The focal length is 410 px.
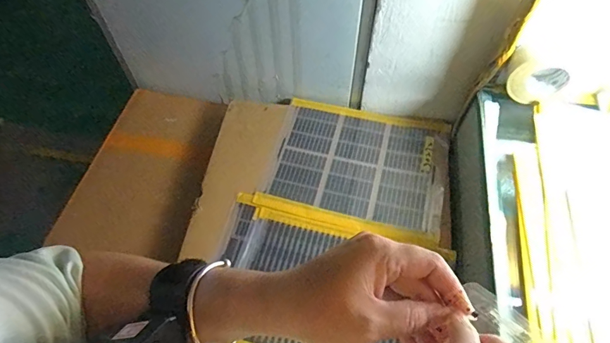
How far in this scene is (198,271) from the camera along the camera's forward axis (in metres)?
0.29

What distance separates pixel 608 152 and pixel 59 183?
1.89m

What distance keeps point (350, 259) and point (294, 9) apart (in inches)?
31.85

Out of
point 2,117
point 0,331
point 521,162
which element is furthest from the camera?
point 2,117

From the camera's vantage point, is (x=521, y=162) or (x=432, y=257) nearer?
(x=432, y=257)

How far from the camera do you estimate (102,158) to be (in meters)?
1.05

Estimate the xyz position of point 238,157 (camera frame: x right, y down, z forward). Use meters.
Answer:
(-0.168, -0.034, 1.018)

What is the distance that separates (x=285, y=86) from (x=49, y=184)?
3.999 ft

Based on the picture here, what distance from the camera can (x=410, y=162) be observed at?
1.02 m

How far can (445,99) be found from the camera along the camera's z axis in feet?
3.32

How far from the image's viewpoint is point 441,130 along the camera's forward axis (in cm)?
104.9

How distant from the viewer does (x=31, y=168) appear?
5.470ft

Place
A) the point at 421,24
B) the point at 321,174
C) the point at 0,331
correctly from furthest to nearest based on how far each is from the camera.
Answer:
the point at 321,174
the point at 421,24
the point at 0,331

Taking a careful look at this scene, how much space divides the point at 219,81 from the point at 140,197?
38.3 cm

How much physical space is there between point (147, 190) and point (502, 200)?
0.82 m

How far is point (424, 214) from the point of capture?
94.6cm

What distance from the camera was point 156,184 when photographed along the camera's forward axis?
1038 millimetres

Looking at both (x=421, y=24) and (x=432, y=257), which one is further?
(x=421, y=24)

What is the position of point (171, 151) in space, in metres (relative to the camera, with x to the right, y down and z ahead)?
(-0.348, -0.052, 1.058)

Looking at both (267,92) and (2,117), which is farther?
(2,117)

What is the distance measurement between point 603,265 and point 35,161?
1.90 m

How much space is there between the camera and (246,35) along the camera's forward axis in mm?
1000

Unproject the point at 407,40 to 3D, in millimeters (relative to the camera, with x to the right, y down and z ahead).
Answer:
(228, -292, 900)
